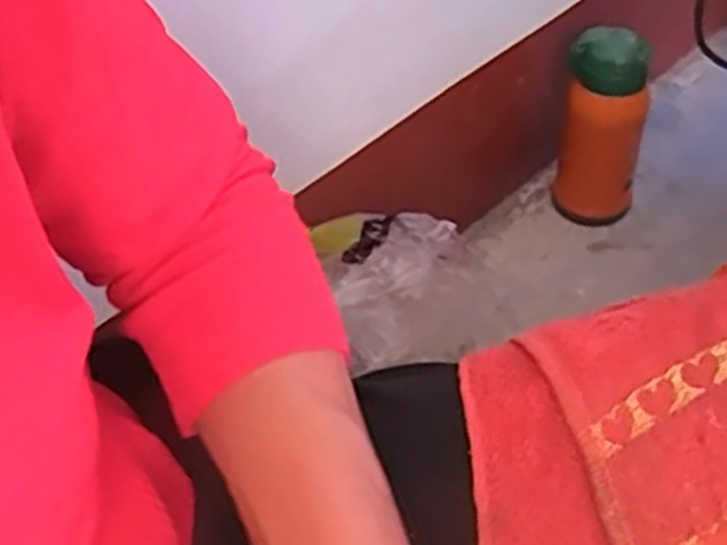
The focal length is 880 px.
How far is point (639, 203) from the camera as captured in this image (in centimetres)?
96.1

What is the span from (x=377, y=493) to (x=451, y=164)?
23.82 inches

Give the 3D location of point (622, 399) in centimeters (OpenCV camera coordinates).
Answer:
(9.0, 4.4, 30.7)

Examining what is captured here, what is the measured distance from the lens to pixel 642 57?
79.5 cm

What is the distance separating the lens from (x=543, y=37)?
0.845 meters

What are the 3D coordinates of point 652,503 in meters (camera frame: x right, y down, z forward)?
(0.095, 0.076, 0.291)

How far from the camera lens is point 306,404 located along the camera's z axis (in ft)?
0.976

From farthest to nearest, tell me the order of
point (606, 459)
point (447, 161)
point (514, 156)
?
point (514, 156) → point (447, 161) → point (606, 459)

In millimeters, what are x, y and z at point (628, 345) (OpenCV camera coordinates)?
(95, 26, 318)

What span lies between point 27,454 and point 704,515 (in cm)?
20.9

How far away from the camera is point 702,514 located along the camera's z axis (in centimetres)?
28.4

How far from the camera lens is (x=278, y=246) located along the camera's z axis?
341mm

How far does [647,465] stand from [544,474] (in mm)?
38

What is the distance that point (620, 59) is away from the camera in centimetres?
79.4

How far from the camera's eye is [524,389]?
338 mm

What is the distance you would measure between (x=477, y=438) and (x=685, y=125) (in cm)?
85.3

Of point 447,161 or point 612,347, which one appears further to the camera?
point 447,161

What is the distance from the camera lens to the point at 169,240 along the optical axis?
0.320 metres

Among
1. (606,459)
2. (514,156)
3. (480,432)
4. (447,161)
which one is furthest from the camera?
(514,156)

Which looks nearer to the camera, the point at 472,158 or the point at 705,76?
the point at 472,158

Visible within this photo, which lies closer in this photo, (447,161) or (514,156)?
(447,161)

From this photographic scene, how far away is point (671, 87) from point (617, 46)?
0.330 meters

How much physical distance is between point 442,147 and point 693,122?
406 mm
